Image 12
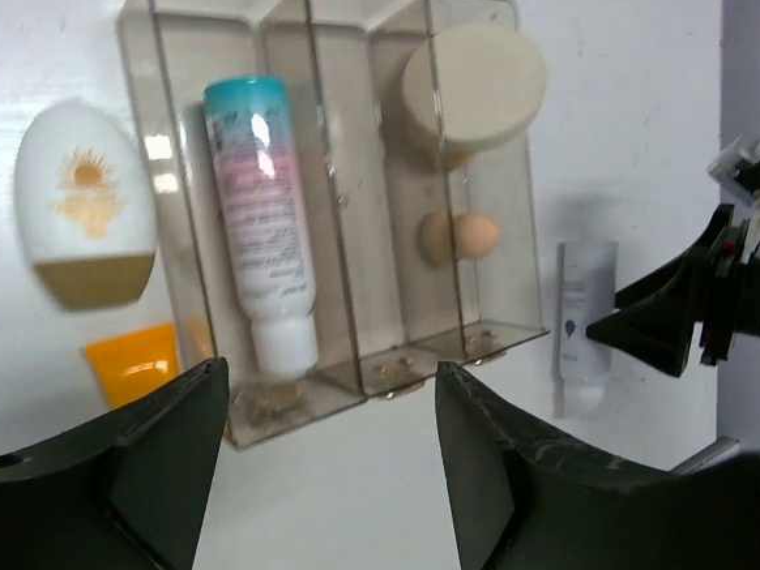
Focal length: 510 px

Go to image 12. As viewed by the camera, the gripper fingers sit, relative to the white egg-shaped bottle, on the right.
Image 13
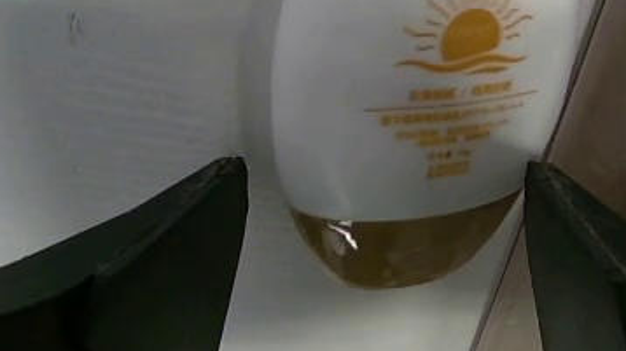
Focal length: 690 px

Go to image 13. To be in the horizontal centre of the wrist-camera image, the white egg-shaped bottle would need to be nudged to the left.
